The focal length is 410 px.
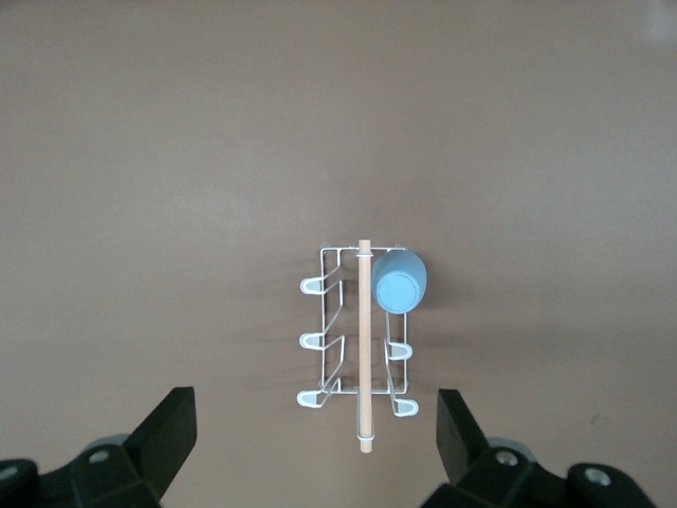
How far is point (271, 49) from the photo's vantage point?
63.6 cm

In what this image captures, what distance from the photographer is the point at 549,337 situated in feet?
2.06

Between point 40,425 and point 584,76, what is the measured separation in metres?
1.04

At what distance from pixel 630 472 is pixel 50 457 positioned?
0.94 metres

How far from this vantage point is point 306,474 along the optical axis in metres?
0.66

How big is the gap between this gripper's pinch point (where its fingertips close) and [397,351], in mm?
332

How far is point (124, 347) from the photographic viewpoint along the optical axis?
0.67 m

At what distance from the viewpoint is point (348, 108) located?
632mm

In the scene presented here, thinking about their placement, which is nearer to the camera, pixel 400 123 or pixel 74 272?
pixel 400 123

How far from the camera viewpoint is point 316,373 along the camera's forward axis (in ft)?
2.15

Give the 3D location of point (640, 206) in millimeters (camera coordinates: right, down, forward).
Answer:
(449, -78, 610)

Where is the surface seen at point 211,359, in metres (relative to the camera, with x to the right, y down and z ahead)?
(-0.212, 0.163, 0.664)

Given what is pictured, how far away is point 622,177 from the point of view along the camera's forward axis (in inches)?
24.01

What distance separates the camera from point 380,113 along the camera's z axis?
2.065 ft

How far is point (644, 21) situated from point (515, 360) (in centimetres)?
53.6

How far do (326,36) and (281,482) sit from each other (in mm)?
713

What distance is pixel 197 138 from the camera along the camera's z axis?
2.131 ft

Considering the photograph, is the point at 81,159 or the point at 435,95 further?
the point at 81,159

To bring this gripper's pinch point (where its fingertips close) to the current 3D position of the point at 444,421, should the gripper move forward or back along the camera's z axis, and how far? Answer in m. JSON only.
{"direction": "back", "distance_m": 0.023}

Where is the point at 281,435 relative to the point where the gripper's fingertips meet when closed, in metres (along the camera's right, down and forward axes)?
(-0.087, 0.225, 0.499)

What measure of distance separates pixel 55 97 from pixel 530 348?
857 millimetres

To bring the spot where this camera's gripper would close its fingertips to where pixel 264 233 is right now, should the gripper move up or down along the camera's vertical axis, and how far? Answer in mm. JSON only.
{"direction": "up", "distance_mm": 102}

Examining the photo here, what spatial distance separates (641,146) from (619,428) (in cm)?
43.0

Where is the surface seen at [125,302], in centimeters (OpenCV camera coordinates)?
(-35.5, 7.1, 66.9)
